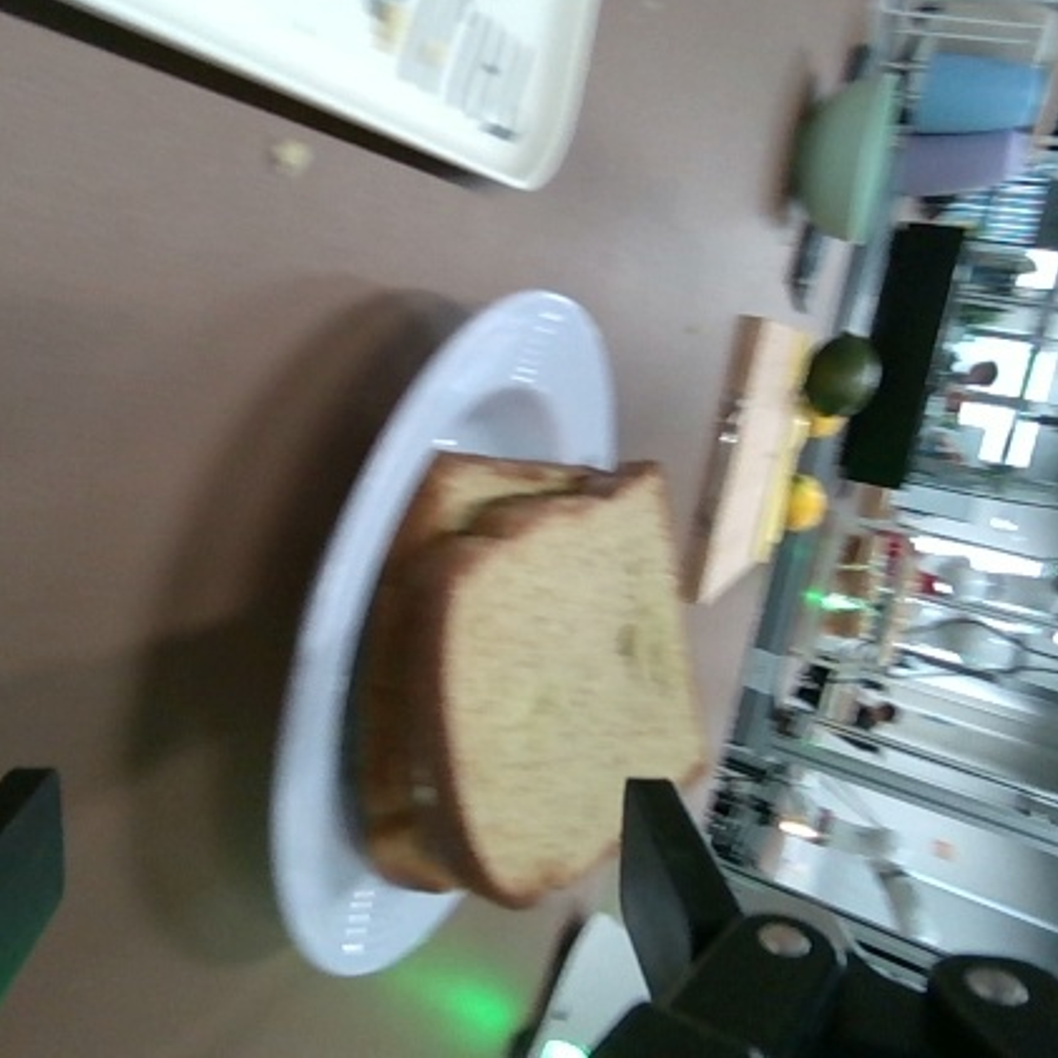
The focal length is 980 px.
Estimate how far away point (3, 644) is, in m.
0.19
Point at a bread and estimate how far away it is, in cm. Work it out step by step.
Location: (523, 674)
Edges: (529, 466), (529, 900)
Size in pixels = 900 − 466 = 434 px
True size ≈ 12.7 cm
Depth = focal length × true size ÷ size in pixels = 980 × 12.7 ÷ 434 = 28.7 cm
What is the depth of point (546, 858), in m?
0.27
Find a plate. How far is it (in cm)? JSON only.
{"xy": [516, 385], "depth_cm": 30.6}
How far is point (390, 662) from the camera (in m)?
0.27
